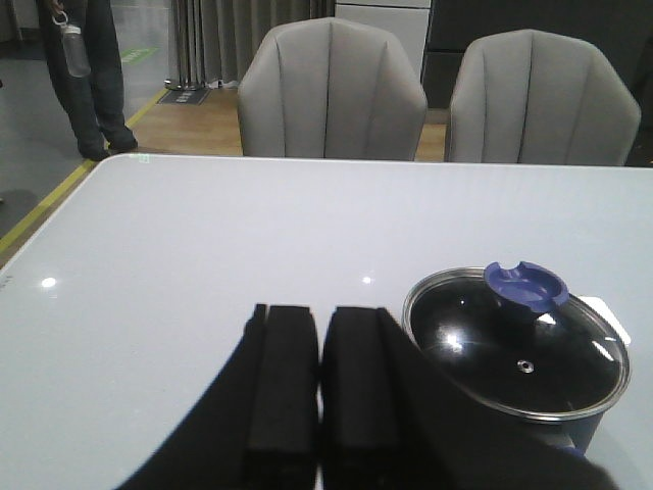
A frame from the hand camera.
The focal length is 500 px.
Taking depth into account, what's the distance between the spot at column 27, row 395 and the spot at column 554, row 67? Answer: About 1.329 meters, straight-line.
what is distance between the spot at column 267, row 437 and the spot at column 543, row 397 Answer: 0.324 meters
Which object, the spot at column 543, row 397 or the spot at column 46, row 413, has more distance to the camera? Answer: The more distant is the spot at column 46, row 413.
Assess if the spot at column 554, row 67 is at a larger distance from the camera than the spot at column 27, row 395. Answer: yes
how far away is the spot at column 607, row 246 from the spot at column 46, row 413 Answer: Approximately 0.695 meters.
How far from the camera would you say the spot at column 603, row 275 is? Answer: I'd estimate 0.641 meters.
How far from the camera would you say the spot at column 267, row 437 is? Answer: That's 0.076 meters.
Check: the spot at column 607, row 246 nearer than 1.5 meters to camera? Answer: yes
